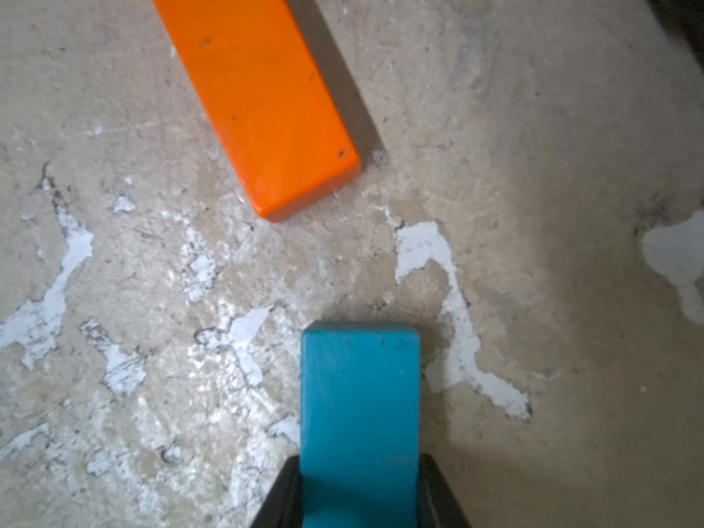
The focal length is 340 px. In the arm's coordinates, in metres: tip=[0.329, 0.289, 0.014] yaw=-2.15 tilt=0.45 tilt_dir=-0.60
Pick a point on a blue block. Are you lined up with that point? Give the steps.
Blue block: at (360, 360)
Spot straight below the gripper: (357, 476)
Offset right in the image ≈ 0.000 m
Offset up in the image ≈ 0.032 m
Image right, in the arm's axes = (cos(yaw), sin(yaw)) = (cos(-2.15), sin(-2.15)) = (-0.547, -0.837)
Image up, in the arm's axes = (-sin(yaw), cos(yaw)) = (0.837, -0.547)
Move = offset right × image right + offset up × image up = 0.000 × (-0.547, -0.837) + 0.032 × (0.837, -0.547) = (0.027, -0.018) m
New position = tip + move = (0.329, 0.289) + (0.027, -0.018) = (0.356, 0.271) m
Distance to move = √(0.027² + (-0.018)²) = 0.032 m
Lined up (within 0.02 m)? 0.032 ≥ 0.02, so no
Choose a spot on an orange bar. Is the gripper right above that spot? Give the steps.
Orange bar: at (228, 20)
Spot straight below the gripper: (357, 476)
Offset right in the image ≈ -0.032 m
Offset up in the image ≈ 0.109 m
Image right, in the arm's axes = (cos(yaw), sin(yaw)) = (cos(-2.15), sin(-2.15)) = (-0.547, -0.837)
Image up, in the arm's axes = (-sin(yaw), cos(yaw)) = (0.837, -0.547)
Move = offset right × image right + offset up × image up = -0.032 × (-0.547, -0.837) + 0.109 × (0.837, -0.547) = (0.109, -0.033) m
New position = tip + move = (0.329, 0.289) + (0.109, -0.033) = (0.438, 0.256) m
Distance to move = √(0.109² + (-0.033)²) = 0.114 m
Lined up (within 0.02 m)? 0.114 ≥ 0.02, so no
